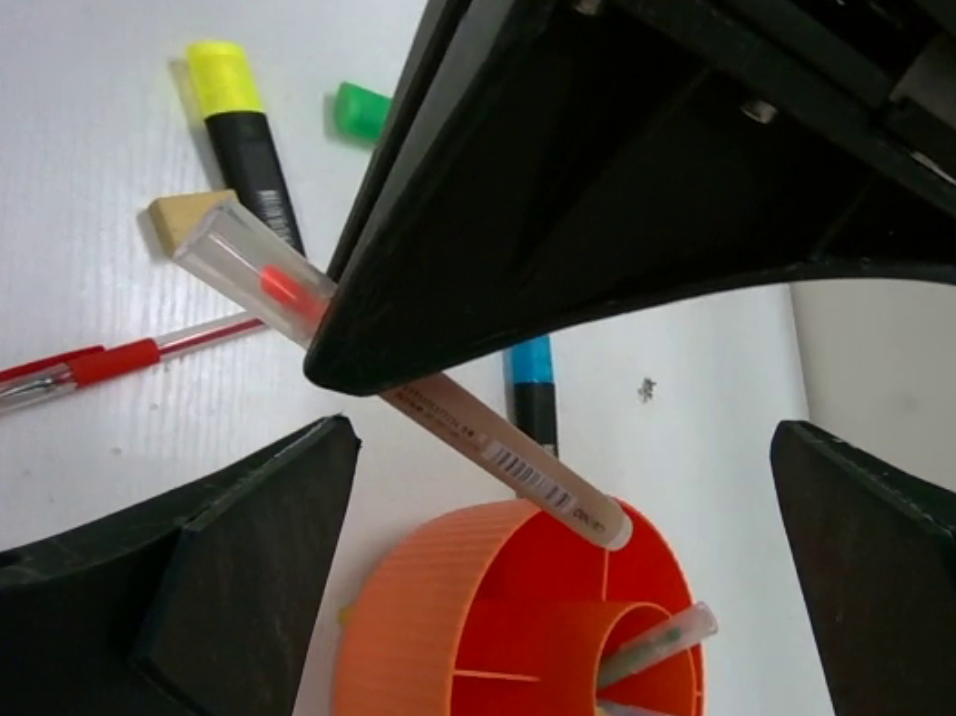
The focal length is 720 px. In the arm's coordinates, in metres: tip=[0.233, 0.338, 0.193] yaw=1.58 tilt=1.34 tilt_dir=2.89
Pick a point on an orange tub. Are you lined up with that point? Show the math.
Orange tub: at (481, 628)
Where the gripper would land if it went straight down: (528, 440)
Gap right in the picture: about 0.104 m (as if seen from straight overhead; perspective puts the point's pixel left of the landing spot)
Gap up in the picture: about -0.041 m
Picture right, in the arm's axes = (cos(yaw), sin(yaw)) = (cos(1.58), sin(1.58)) = (-0.009, 1.000)
Picture up, in the arm's axes = (-sin(yaw), cos(yaw)) = (-1.000, -0.009)
Move = gap right * picture right + gap up * picture up = 0.104 * (-0.009, 1.000) + (-0.041) * (-1.000, -0.009) = (0.040, 0.104) m
New position = tip + move = (0.233, 0.338) + (0.040, 0.104) = (0.273, 0.442) m
Length of the move = sqrt(0.040^2 + 0.104^2) = 0.111 m
Lined up (within 0.02 m)? 0.111 >= 0.02, so no
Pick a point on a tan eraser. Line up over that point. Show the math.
Tan eraser: at (175, 214)
Where the gripper would land if it went straight down: (528, 440)
Gap right in the picture: about -0.032 m
Gap up in the picture: about 0.110 m
Picture right, in the arm's axes = (cos(yaw), sin(yaw)) = (cos(1.58), sin(1.58)) = (-0.009, 1.000)
Picture up, in the arm's axes = (-sin(yaw), cos(yaw)) = (-1.000, -0.009)
Move = gap right * picture right + gap up * picture up = -0.032 * (-0.009, 1.000) + 0.110 * (-1.000, -0.009) = (-0.110, -0.033) m
New position = tip + move = (0.233, 0.338) + (-0.110, -0.033) = (0.123, 0.305) m
Length of the move = sqrt((-0.110)^2 + (-0.033)^2) = 0.115 m
Already lined up (within 0.02 m)? 0.115 >= 0.02, so no
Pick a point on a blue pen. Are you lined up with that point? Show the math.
Blue pen: at (530, 359)
Where the gripper would land if it went straight down: (528, 440)
Gap right in the picture: about 0.162 m
Gap up in the picture: about 0.100 m
Picture right, in the arm's axes = (cos(yaw), sin(yaw)) = (cos(1.58), sin(1.58)) = (-0.009, 1.000)
Picture up, in the arm's axes = (-sin(yaw), cos(yaw)) = (-1.000, -0.009)
Move = gap right * picture right + gap up * picture up = 0.162 * (-0.009, 1.000) + 0.100 * (-1.000, -0.009) = (-0.101, 0.161) m
New position = tip + move = (0.233, 0.338) + (-0.101, 0.161) = (0.132, 0.499) m
Length of the move = sqrt((-0.101)^2 + 0.161^2) = 0.190 m
Lined up (within 0.02 m)? 0.190 >= 0.02, so no
